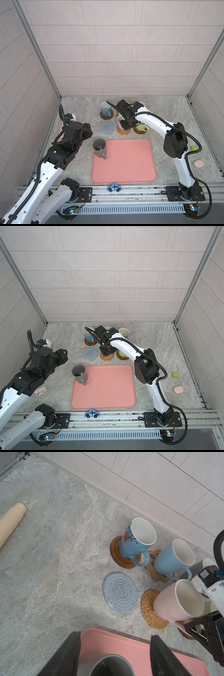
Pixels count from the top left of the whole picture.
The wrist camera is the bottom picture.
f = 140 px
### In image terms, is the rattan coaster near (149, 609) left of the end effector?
No.

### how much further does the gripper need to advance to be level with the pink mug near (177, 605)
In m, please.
0.167 metres.

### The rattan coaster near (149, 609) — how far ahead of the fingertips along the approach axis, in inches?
9.6 inches.

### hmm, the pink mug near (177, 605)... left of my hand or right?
Right.

